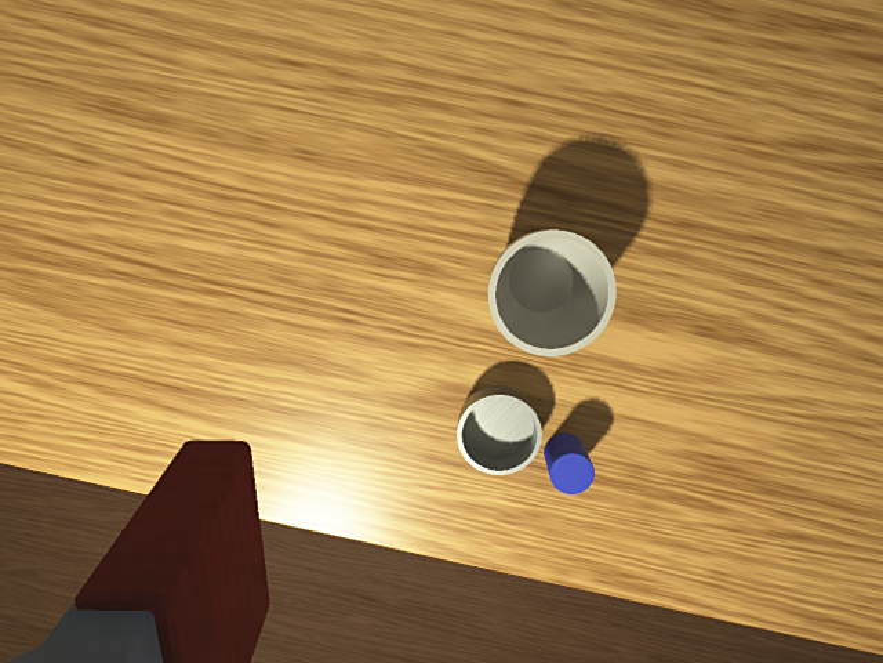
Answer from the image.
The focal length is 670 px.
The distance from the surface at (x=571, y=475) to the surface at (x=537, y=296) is 111 mm.
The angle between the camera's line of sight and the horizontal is 77°.
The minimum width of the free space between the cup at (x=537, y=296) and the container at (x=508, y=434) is 39 mm.
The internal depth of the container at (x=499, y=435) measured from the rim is 18 mm.
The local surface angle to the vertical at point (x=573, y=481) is 90°.
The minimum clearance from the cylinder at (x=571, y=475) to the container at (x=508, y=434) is 8 mm.
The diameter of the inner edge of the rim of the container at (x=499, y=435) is 47 mm.
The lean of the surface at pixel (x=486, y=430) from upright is 90°.
